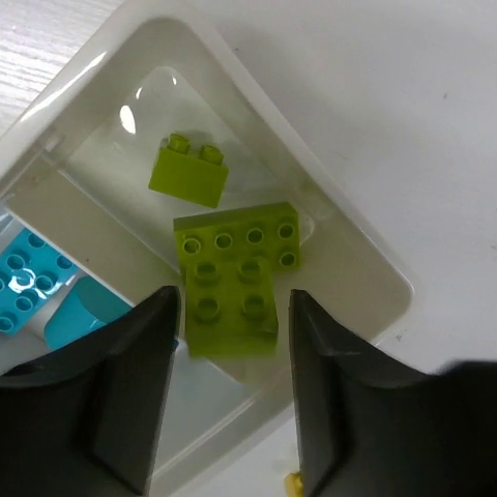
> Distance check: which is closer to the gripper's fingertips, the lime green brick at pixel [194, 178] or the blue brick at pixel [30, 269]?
the lime green brick
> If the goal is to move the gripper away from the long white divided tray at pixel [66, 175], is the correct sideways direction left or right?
right
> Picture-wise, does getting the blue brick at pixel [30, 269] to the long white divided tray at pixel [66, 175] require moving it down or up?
up
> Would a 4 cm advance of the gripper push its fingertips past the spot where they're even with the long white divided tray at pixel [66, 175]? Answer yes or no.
no
